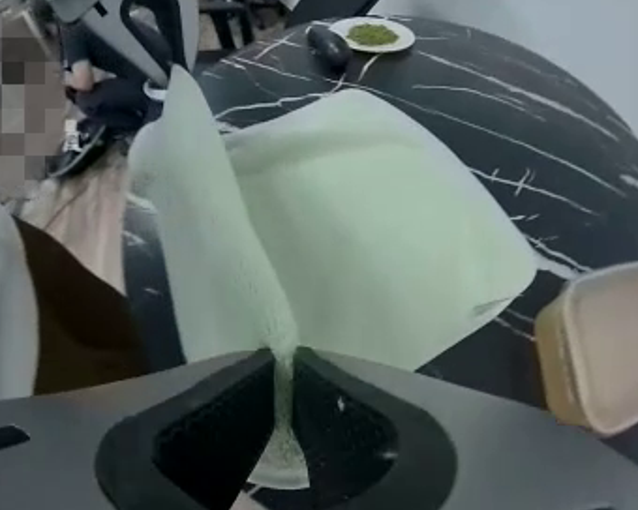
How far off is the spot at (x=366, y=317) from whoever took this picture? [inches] 8 in
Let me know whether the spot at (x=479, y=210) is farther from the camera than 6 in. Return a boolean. true
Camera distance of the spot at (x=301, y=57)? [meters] 0.39 m
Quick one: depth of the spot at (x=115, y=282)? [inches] 37 in
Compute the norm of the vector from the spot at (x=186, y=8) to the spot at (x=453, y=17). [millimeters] 964 mm
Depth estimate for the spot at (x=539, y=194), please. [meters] 0.27 m
